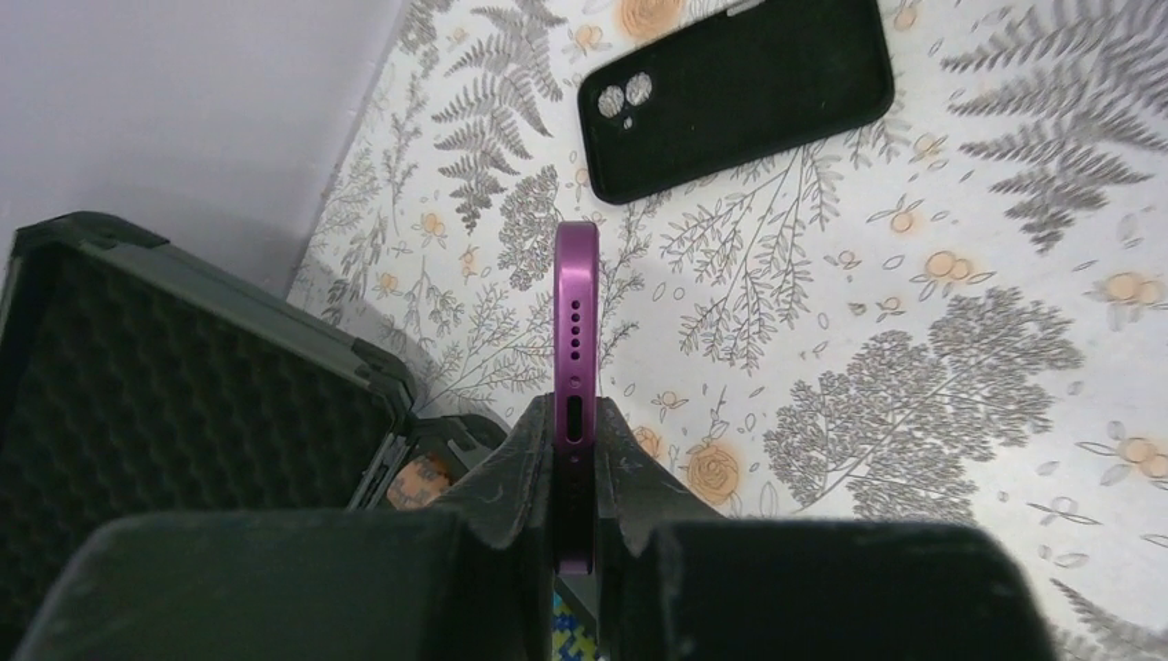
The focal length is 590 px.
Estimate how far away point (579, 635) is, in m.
0.277
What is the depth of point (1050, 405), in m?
0.230
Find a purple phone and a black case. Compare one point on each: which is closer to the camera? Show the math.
Purple phone: at (577, 234), depth ≈ 11.3 cm
Black case: at (192, 400), depth ≈ 34.9 cm
Compare the depths: 11.3 < 34.9
Closer to the camera: purple phone
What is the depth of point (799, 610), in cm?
3.1
